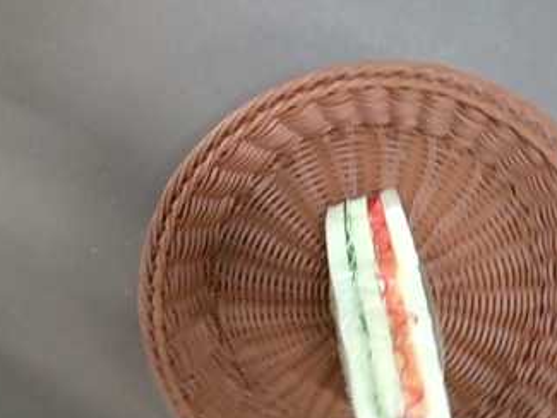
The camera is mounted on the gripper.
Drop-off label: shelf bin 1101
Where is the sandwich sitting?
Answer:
In the brown woven basket
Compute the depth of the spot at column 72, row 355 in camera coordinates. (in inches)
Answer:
18.7 inches
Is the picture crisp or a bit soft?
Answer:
A bit soft and blurry
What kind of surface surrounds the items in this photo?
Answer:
It is a plain, smooth grey surface.
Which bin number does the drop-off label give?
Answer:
Bin 1101
